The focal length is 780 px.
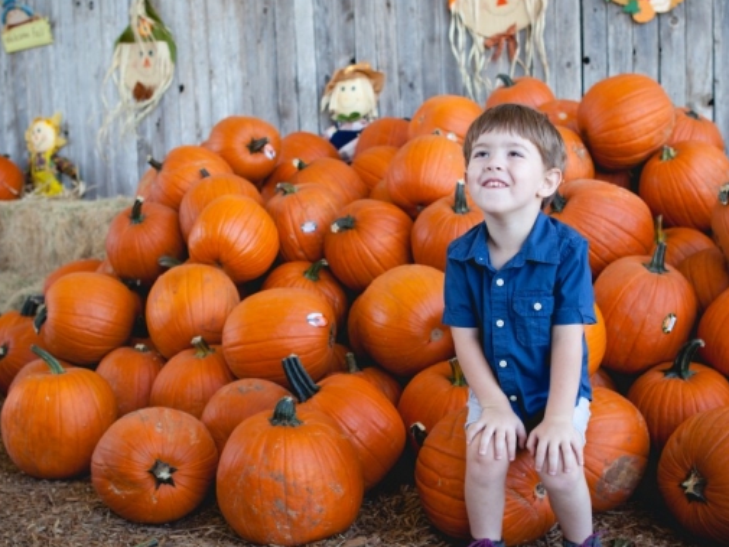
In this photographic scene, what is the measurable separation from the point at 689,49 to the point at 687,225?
7.03ft

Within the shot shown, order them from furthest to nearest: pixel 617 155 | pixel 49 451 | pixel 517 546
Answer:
pixel 617 155 → pixel 49 451 → pixel 517 546

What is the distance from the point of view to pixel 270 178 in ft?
13.3

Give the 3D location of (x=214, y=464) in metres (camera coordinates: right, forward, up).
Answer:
(-0.47, 2.41, -0.59)

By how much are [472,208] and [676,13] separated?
8.96 feet

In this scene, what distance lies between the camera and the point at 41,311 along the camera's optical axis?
335 cm

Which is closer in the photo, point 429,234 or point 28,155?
point 429,234

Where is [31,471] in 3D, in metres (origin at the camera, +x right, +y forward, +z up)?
(-1.19, 2.77, -0.71)

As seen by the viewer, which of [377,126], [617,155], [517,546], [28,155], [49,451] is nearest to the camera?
[517,546]

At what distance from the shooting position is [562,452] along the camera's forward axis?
1766 millimetres

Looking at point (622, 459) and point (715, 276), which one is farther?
point (715, 276)

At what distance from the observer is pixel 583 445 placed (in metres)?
1.96

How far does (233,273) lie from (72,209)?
3.20m

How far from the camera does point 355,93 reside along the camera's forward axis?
544 cm

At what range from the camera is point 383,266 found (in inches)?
119

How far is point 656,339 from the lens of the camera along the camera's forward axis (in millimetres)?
2495

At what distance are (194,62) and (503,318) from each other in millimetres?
5084

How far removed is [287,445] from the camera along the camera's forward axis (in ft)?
6.95

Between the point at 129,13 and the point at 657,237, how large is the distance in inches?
200

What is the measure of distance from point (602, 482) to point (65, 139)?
6238 millimetres

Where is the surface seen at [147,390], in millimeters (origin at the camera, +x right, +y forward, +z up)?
(-853, 3059, -461)

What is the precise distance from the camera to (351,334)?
2.91m

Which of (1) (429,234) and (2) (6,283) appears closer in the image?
(1) (429,234)
